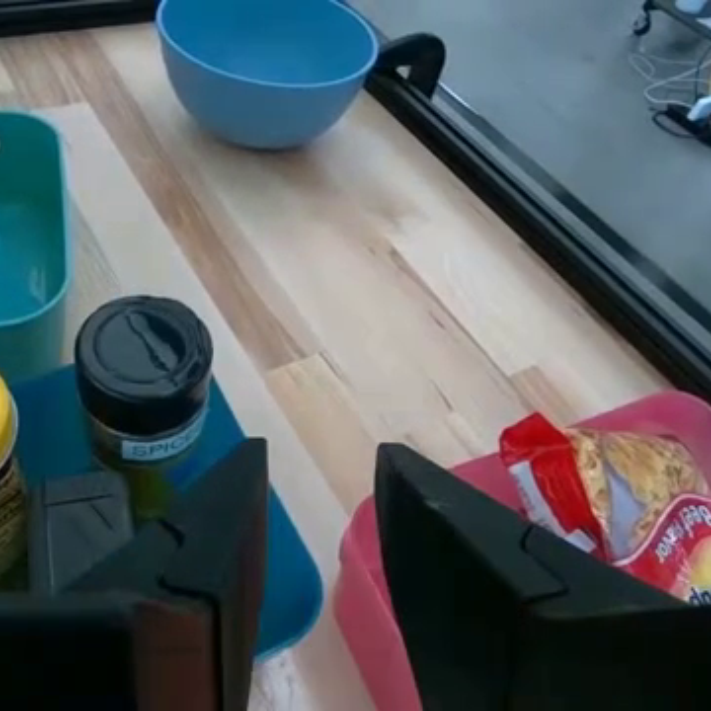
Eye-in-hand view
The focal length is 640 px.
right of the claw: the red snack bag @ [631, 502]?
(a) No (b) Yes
b
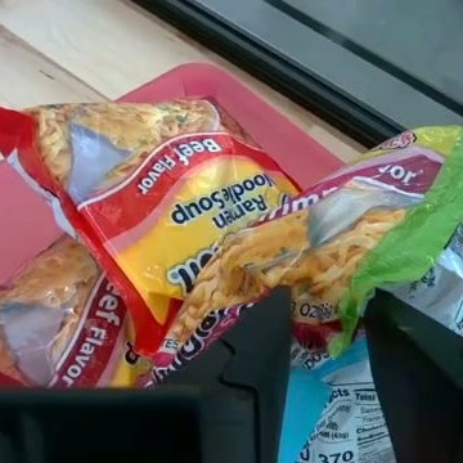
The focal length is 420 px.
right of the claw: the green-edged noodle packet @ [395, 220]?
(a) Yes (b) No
a
